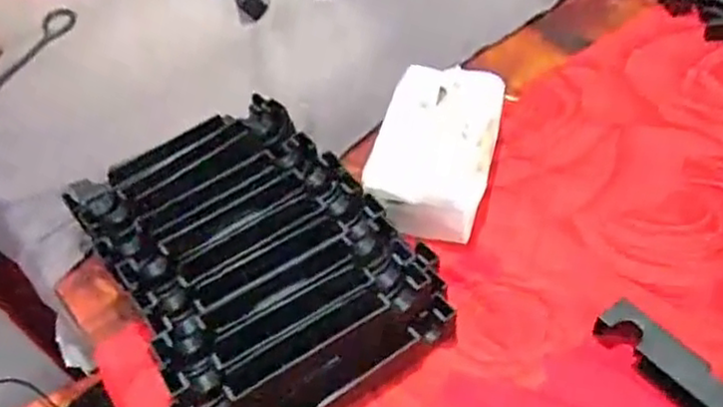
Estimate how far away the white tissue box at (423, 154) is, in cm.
59.8
